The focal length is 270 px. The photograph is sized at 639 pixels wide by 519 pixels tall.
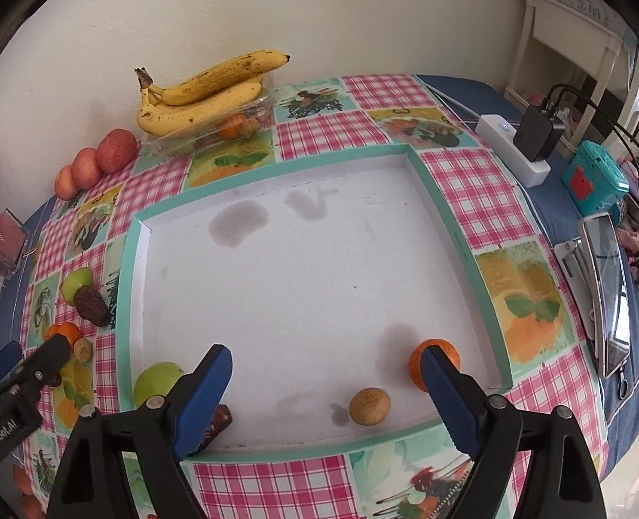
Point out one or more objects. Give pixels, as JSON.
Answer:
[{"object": "tangerine", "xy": [447, 350]}]

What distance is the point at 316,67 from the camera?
0.37 metres

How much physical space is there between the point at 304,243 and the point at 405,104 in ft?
0.93

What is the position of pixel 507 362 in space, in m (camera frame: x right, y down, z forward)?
(0.128, 0.068, 0.135)

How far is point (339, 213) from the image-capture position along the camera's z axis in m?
0.23

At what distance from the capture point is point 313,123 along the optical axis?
0.31 metres

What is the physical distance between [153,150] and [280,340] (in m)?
0.29

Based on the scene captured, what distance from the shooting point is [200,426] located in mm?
69

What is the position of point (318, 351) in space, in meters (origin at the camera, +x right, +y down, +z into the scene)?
(-0.001, 0.066, 0.181)

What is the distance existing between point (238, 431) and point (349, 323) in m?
0.12

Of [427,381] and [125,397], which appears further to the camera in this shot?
[125,397]

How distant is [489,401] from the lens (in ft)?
0.20

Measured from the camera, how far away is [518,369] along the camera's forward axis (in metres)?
0.16

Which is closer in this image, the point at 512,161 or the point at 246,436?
the point at 246,436

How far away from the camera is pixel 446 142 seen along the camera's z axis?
26.7cm

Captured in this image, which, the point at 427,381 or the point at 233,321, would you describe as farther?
the point at 233,321

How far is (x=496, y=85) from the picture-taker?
396 mm

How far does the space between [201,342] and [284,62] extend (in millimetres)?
338
